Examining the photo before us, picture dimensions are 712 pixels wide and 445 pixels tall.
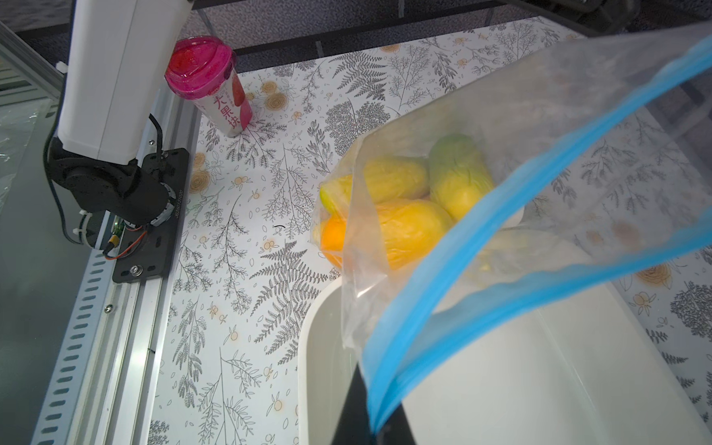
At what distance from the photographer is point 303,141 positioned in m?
0.43

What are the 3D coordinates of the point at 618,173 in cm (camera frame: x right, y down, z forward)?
(36.1, -6.3, 35.5)

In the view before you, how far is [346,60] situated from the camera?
1.653ft

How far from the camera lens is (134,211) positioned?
1.166 ft

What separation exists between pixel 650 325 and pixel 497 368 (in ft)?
0.57

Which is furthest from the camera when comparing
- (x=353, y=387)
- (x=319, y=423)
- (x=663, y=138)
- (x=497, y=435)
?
(x=663, y=138)

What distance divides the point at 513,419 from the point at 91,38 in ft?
1.51

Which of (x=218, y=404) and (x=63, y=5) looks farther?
(x=63, y=5)

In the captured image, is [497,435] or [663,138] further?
[663,138]

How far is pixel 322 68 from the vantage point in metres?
0.50

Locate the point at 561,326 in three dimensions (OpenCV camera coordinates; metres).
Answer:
(0.216, 0.102, 0.276)

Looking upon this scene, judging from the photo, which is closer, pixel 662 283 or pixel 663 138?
pixel 662 283

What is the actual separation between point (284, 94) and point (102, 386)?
0.45m

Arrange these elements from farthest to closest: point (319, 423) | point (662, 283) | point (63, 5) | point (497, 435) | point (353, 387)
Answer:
point (63, 5)
point (662, 283)
point (497, 435)
point (319, 423)
point (353, 387)

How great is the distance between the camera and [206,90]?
14.38 inches

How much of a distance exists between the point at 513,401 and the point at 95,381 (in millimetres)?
454

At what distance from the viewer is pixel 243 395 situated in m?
0.30

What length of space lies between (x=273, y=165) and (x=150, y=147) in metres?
0.22

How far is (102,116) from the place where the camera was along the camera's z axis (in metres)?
0.25

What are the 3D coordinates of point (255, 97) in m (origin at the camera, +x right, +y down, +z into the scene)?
(-0.178, -0.208, 0.486)

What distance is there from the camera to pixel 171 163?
0.43 meters

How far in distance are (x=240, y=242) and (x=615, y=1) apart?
0.39 meters

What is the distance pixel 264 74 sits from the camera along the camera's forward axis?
510mm
